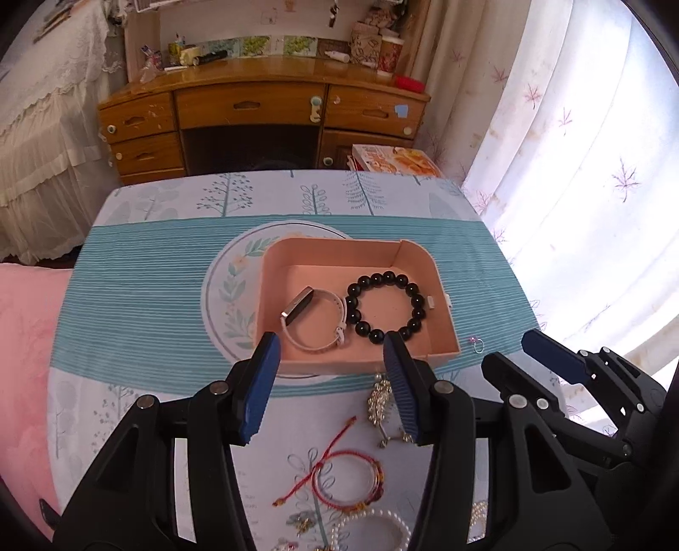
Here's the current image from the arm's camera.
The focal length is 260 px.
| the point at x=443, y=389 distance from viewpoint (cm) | 7.0 |
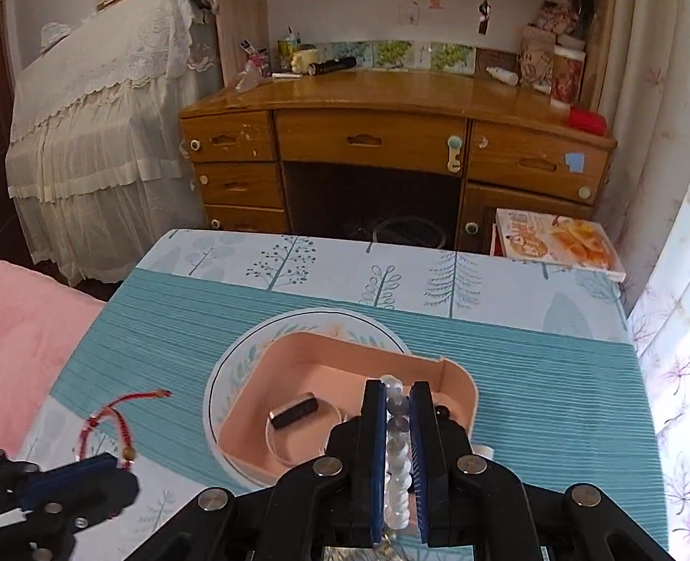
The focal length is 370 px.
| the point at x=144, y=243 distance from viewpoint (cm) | 124.9 |
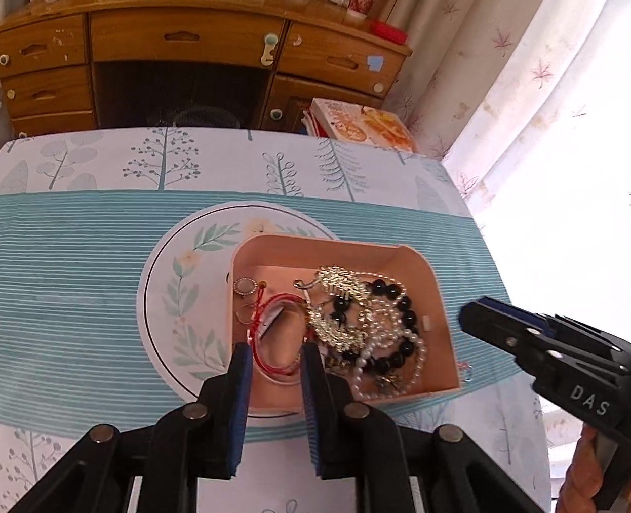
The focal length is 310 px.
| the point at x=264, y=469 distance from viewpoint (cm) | 17.5 |
